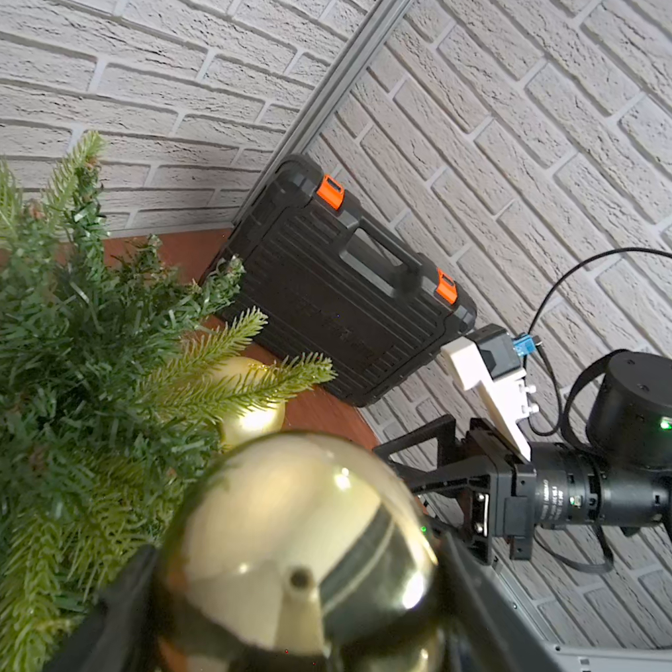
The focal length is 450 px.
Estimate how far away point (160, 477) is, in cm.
16.1
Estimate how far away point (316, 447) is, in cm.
8.8
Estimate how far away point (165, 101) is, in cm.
60.1
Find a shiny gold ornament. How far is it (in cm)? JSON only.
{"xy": [296, 569], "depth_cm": 7.1}
